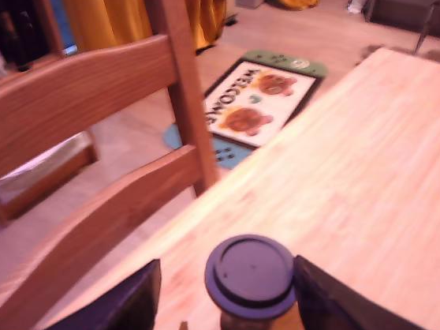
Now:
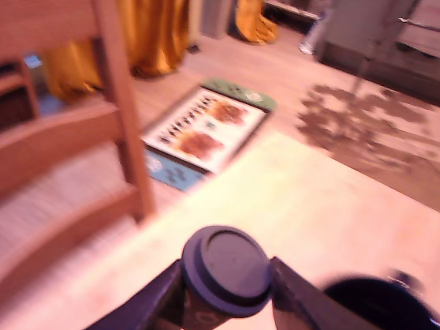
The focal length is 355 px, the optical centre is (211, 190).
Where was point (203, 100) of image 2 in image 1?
[246, 73]
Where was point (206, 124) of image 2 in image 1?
[251, 97]
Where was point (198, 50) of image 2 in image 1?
[235, 21]
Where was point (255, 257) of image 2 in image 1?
moved
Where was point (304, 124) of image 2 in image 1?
hidden
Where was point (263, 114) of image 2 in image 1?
[313, 81]
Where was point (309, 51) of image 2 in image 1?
[358, 11]
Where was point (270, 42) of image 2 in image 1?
[313, 5]
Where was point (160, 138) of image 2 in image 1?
hidden
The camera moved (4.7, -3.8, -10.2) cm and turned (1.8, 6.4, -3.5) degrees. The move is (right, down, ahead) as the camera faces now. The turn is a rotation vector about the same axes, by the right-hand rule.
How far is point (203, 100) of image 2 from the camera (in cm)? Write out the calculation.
Match in image 1: (246, 73)
Lens distortion: small
With the camera's turn undone = (246, 73) rotated by (-1.8, -6.4, 3.5) degrees = (213, 87)
Shift in y = 87 − 100 = -13 px
Pixels from centre = 87 − 190 = -103 px
Depth = (focal length × move down − pixels from centre × move ahead) ÷ shift = (355 × (-3.8) − (-103) × (-10.2)) ÷ (-13) = (-1349 − 1050.6) ÷ (-13) = -2399.6 ÷ (-13) = 184.6 cm
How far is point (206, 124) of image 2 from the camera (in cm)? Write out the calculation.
Match in image 1: (251, 97)
Lens distortion: small
With the camera's turn undone = (251, 97) rotated by (-1.8, -6.4, 3.5) degrees = (216, 111)
Shift in y = 111 − 124 = -13 px
Pixels from centre = 111 − 190 = -79 px
Depth = (focal length × move down − pixels from centre × move ahead) ÷ shift = (355 × (-3.8) − (-79) × (-10.2)) ÷ (-13) = (-1349 − 805.8) ÷ (-13) = -2154.8 ÷ (-13) = 165.8 cm
